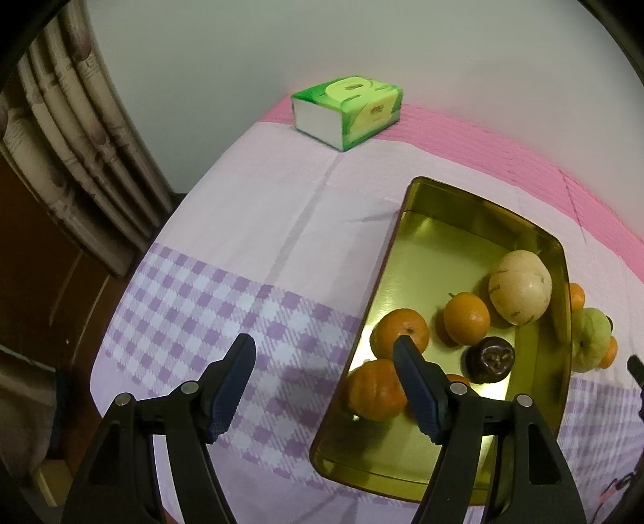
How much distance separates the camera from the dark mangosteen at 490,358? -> It's 5.8 inches away.
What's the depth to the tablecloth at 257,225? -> 9.3 inches.
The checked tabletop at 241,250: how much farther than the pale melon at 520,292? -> Roughly 2.9 inches farther from the camera.
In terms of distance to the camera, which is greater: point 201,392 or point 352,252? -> Point 352,252 is farther.
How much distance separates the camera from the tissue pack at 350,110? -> Approximately 9.5 inches.
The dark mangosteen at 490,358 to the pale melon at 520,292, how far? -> Around 2.2 inches, point to point.
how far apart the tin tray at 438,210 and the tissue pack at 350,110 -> About 6.0 inches.
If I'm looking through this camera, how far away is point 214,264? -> Estimated at 8.6 inches.
